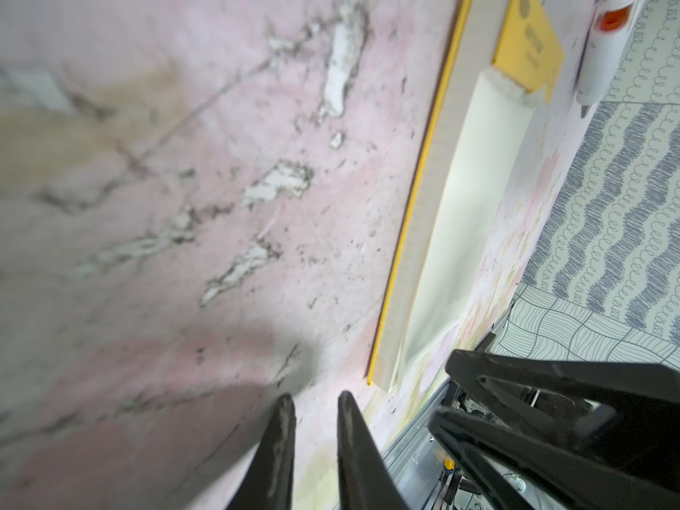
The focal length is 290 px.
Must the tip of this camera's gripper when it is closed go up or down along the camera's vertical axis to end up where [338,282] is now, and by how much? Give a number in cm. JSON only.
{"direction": "up", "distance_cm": 4.0}

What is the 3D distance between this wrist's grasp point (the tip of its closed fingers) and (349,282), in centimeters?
4.1

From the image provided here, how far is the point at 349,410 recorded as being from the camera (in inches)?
3.33

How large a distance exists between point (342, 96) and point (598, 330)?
76.6cm

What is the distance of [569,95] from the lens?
0.280m

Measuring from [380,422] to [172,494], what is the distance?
15.1cm

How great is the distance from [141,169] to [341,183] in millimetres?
48

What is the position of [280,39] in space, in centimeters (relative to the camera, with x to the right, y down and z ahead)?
(-1.1, -3.6, 5.0)

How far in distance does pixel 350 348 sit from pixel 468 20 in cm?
11.2

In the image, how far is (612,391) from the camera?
123 millimetres

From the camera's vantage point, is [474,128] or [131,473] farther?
[474,128]

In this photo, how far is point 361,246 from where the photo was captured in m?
0.096

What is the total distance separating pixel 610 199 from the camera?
58.5 cm

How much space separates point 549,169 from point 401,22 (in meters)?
0.377

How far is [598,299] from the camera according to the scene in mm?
609

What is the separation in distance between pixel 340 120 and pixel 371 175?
22 mm

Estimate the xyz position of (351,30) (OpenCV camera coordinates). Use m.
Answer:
(0.002, -0.045, 0.061)

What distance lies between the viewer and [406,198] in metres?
0.107

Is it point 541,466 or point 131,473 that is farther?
point 541,466

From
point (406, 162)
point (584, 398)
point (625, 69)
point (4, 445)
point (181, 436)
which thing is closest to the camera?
point (4, 445)

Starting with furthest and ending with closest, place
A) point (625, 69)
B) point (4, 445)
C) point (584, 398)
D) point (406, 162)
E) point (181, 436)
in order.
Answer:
point (625, 69)
point (584, 398)
point (406, 162)
point (181, 436)
point (4, 445)

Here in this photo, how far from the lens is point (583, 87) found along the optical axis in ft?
0.903

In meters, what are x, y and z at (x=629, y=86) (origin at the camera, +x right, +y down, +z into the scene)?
(0.519, -0.285, 0.555)

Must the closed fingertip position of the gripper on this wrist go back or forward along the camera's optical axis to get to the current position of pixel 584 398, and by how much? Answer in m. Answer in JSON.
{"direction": "forward", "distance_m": 0.032}

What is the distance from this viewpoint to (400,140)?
91 millimetres

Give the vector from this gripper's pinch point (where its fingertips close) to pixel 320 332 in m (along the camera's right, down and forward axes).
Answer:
(0.002, -0.024, 0.000)

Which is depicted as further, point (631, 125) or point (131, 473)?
point (631, 125)
